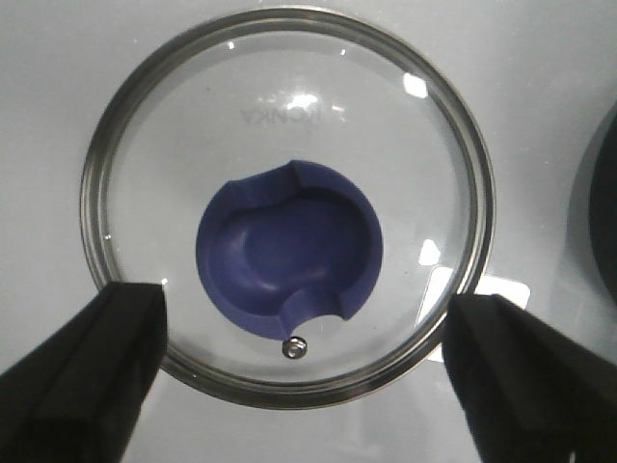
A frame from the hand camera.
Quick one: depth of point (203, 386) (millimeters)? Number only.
217

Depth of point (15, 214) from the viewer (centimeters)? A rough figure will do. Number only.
21

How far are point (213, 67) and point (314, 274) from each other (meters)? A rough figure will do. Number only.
0.10

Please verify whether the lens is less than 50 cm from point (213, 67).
Yes.

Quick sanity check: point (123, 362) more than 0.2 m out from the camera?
No.

